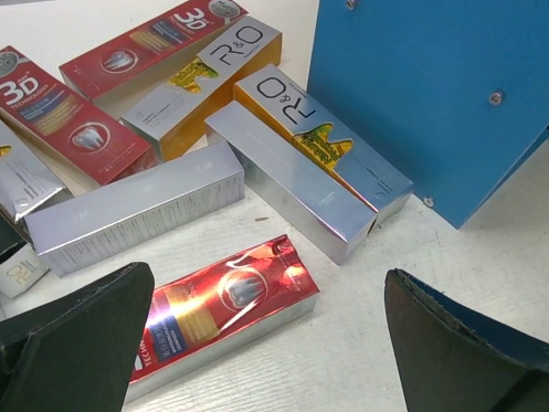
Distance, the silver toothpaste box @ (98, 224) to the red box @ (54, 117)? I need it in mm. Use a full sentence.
The silver toothpaste box @ (98, 224) and the red box @ (54, 117) sit about 124 mm from each other.
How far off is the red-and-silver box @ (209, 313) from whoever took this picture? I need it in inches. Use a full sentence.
In camera coordinates, the red-and-silver box @ (209, 313) has a depth of 11.8 in.
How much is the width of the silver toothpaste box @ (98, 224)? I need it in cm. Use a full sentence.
The width across the silver toothpaste box @ (98, 224) works out to 5.2 cm.
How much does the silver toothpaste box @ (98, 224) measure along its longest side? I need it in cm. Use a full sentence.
The physical length of the silver toothpaste box @ (98, 224) comes to roughly 16.5 cm.
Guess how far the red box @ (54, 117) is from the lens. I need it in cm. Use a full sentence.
The red box @ (54, 117) sits 37.8 cm from the camera.
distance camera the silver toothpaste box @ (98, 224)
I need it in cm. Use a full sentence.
The silver toothpaste box @ (98, 224) lies at roughly 32.5 cm from the camera.
